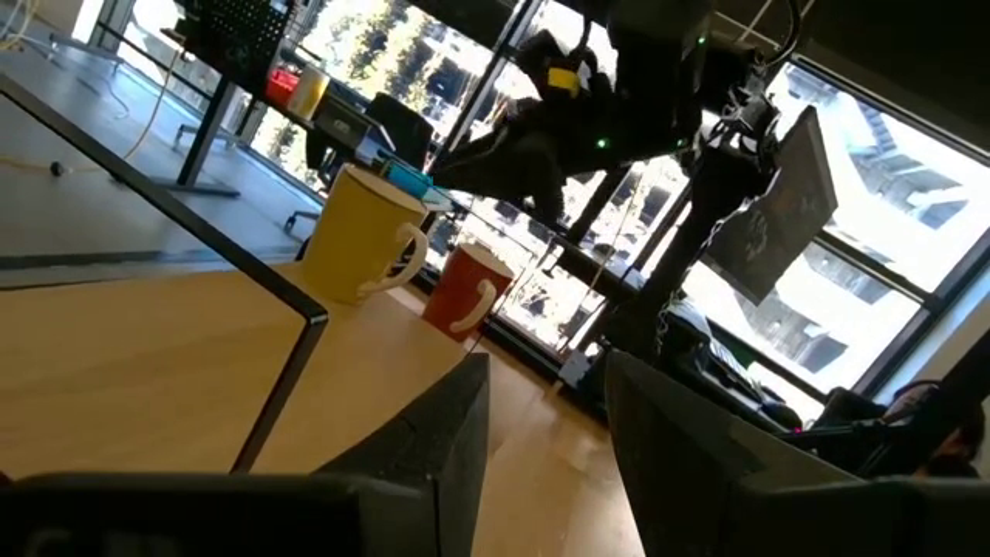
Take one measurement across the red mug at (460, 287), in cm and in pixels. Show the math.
Real size ≈ 8.5 cm
Edges: (441, 274), (491, 308)
Size in the image = sqrt((491 - 441)^2 + (308 - 274)^2) = 60 px
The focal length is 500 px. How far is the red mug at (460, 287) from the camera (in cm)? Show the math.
Depth = focal length * real size / size in the image = 500 * 8.5 / 60 = 70.8 cm
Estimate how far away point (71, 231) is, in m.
1.779
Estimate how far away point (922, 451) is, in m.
0.631
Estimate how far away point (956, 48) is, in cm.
252.7
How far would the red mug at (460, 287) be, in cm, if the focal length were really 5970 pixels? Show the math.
Depth = focal length * real size / size in the image = 5970 * 8.5 / 60 = 845.8 cm
